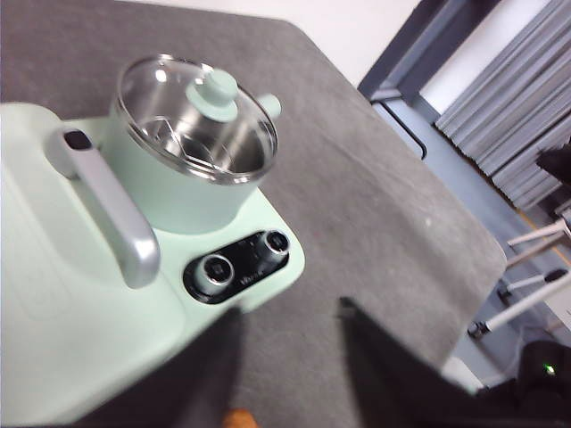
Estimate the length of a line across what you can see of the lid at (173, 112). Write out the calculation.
True size: about 15.4 cm
Opposite edges: (116, 97), (277, 141)
Size in pixels = sqrt((277 - 116)^2 + (141 - 97)^2) = 167 px
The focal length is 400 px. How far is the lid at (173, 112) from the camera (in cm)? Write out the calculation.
Depth = focal length * true size / size in pixels = 400 * 15.4 / 167 = 36.9 cm
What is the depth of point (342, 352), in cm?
48.3
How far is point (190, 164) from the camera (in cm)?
33.2
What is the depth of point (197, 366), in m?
0.084
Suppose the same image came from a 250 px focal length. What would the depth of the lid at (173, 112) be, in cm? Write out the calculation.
Depth = focal length * true size / size in pixels = 250 * 15.4 / 167 = 23.1 cm
